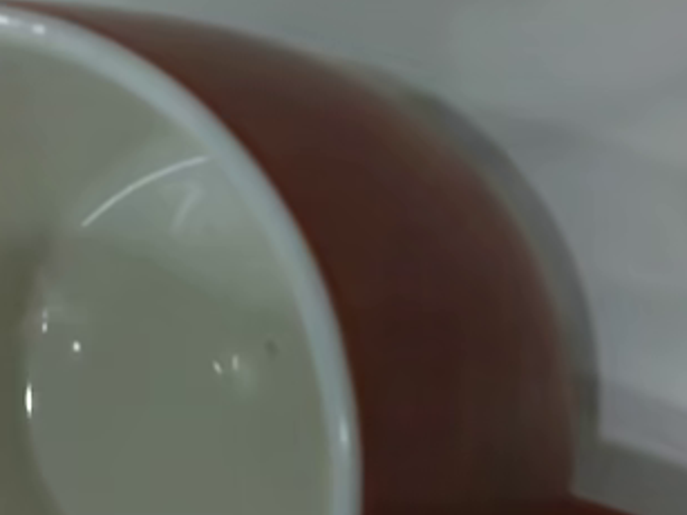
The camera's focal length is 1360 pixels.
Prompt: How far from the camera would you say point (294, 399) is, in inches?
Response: Its depth is about 7.5 in.

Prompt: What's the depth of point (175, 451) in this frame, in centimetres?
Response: 19.5 cm from the camera.

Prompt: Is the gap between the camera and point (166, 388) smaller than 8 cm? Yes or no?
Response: no

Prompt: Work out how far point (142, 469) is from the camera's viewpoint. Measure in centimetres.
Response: 19.6 cm.

